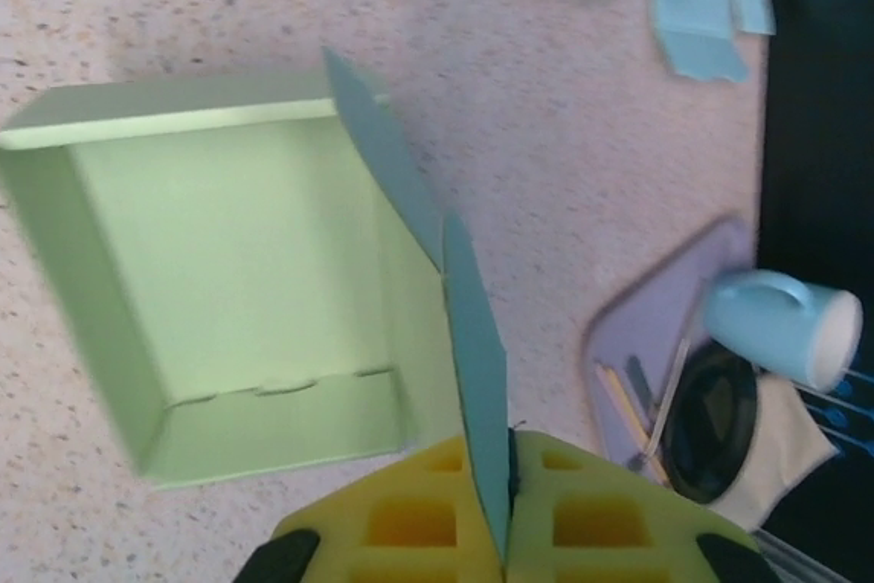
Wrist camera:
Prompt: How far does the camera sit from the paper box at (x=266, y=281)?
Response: 23.1 centimetres.

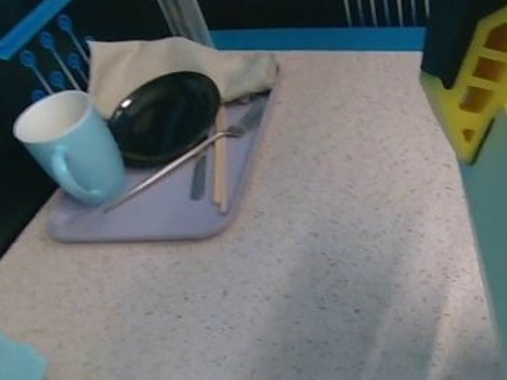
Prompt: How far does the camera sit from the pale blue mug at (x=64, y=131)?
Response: 60.8 centimetres.

